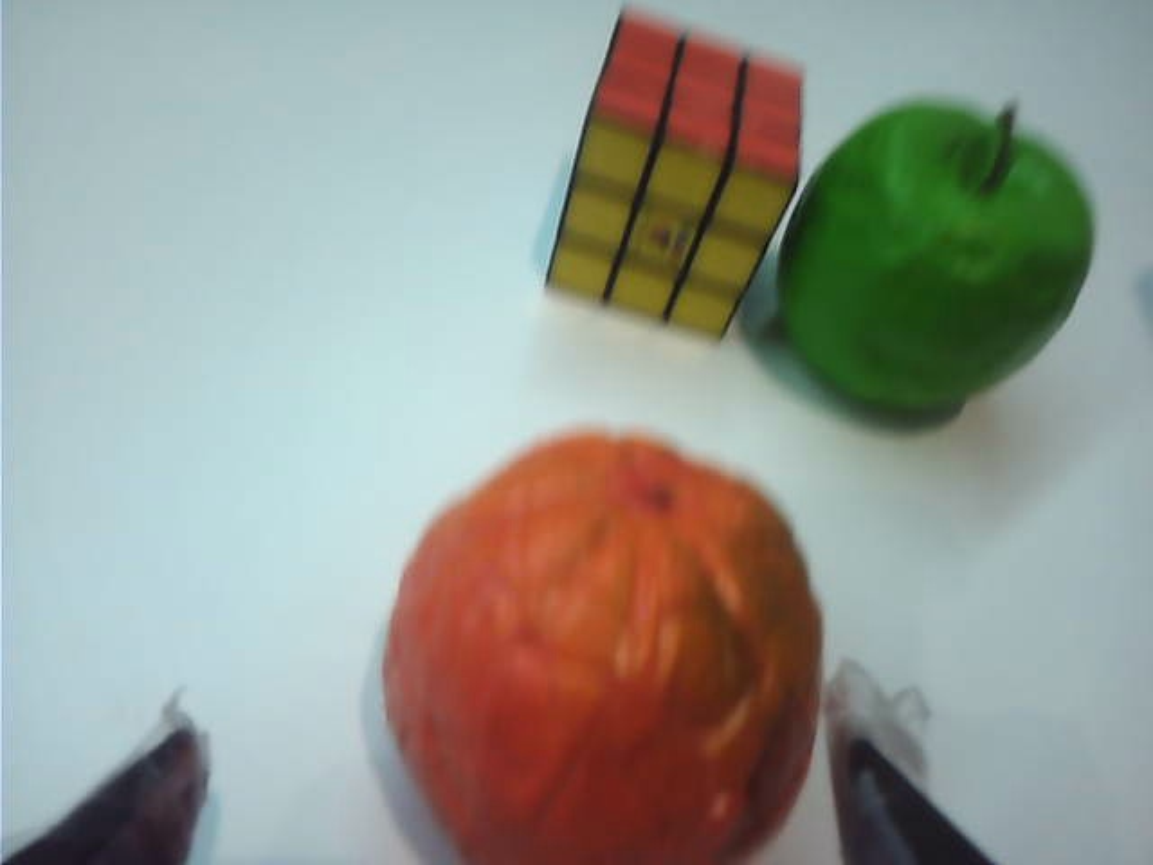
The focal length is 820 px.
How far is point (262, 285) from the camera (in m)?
0.22
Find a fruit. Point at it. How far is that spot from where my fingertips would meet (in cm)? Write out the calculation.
Where the fingertips would meet: at (511, 762), depth ≈ 9.5 cm
Fruit: at (939, 242), depth ≈ 19.7 cm
Ahead = object depth - fingertip depth = 19.7 - 9.5 = 10.2 cm
Right of the fingertips ≈ 9.3 cm
Down from the fingertips ≈ -8.4 cm
Total distance = √(ahead² + right² + down²) = √(10.2² + 9.3² + (-8.4)²) = 16.2 cm
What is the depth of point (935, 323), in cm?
20.6
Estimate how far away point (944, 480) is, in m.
0.24
